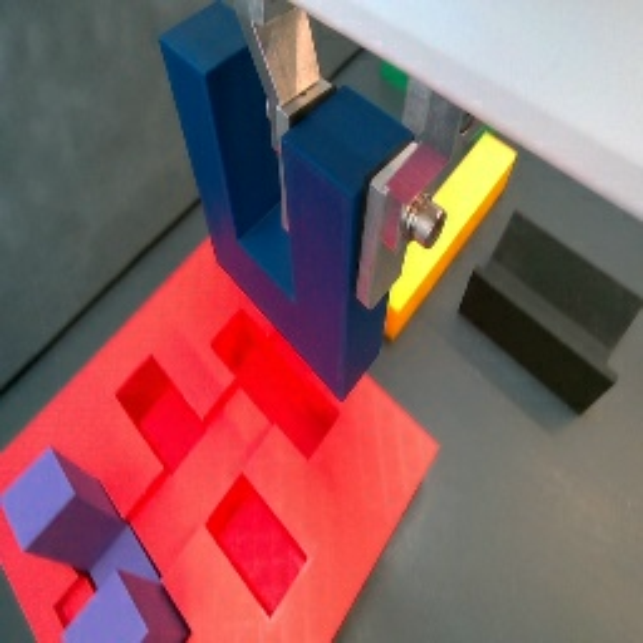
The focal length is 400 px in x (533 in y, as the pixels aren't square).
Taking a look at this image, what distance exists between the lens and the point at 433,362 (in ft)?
1.150

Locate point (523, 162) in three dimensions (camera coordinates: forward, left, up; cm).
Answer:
(44.7, -24.0, 14.0)

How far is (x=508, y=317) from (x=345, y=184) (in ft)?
0.867

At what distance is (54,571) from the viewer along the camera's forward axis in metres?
0.243

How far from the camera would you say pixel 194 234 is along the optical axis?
16.58 inches

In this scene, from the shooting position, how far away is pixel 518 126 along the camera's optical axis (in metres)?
0.066

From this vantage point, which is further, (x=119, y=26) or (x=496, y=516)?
(x=119, y=26)

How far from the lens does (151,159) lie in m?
0.404

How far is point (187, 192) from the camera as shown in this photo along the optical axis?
426 mm

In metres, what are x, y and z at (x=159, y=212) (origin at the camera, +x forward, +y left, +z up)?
(0.412, 0.162, 0.088)

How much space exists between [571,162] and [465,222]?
32.4cm

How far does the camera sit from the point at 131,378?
298 mm

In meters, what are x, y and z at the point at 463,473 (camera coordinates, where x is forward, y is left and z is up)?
(0.311, -0.119, -0.089)

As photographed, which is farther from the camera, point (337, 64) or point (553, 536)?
point (337, 64)

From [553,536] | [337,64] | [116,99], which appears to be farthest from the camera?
[337,64]

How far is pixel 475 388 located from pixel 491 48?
0.307 m

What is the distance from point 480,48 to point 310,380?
9.51 inches

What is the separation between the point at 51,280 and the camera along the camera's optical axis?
364 mm

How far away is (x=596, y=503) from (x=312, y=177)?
12.26 inches

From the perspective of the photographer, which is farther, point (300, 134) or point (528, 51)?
point (300, 134)

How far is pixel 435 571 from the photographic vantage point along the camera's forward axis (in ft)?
0.932

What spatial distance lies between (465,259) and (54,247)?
39.7 centimetres

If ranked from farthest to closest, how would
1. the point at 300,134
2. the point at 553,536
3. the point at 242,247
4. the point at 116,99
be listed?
the point at 116,99, the point at 553,536, the point at 242,247, the point at 300,134
